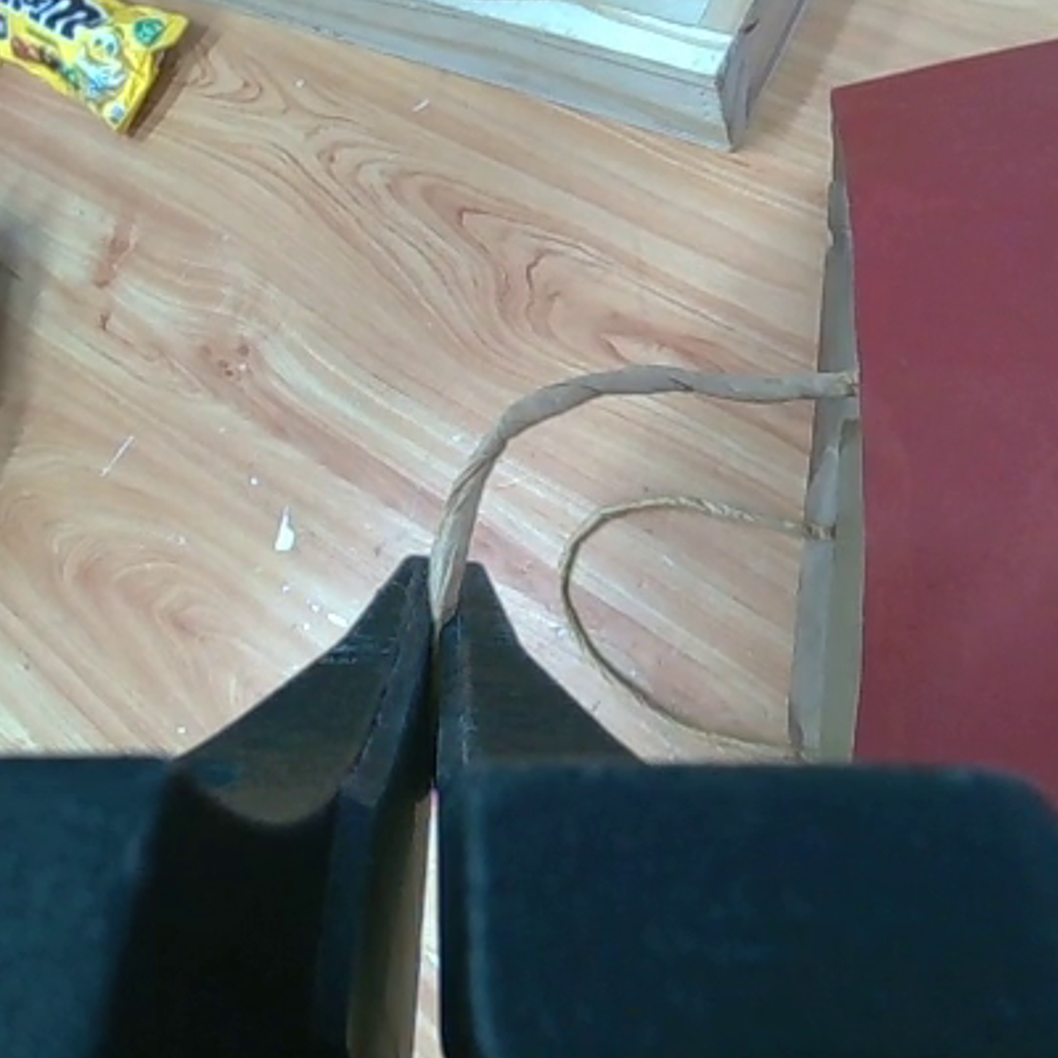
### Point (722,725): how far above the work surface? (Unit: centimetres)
0.0

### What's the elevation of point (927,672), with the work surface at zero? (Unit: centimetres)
16.5

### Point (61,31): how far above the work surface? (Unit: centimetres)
2.3

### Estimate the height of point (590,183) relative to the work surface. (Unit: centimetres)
0.0

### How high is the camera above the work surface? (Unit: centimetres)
36.1

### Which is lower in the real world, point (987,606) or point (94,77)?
point (94,77)

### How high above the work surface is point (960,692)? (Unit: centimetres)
16.4

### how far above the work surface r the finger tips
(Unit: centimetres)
22.1

